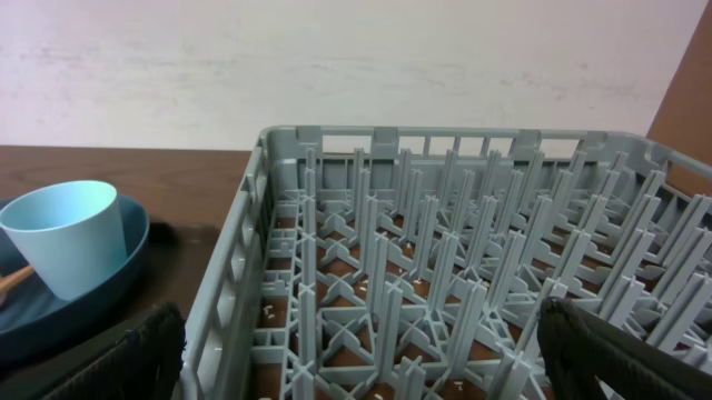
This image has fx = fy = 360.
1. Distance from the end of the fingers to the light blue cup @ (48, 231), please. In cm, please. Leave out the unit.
27.0
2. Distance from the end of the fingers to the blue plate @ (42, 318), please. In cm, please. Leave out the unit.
25.2
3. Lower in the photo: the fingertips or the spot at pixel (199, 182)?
the fingertips
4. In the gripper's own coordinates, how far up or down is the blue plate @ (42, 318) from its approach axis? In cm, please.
down: 9.9
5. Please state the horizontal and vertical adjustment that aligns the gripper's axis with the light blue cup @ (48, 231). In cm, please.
left: 21.8; down: 5.6
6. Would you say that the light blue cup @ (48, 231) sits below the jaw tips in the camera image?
no
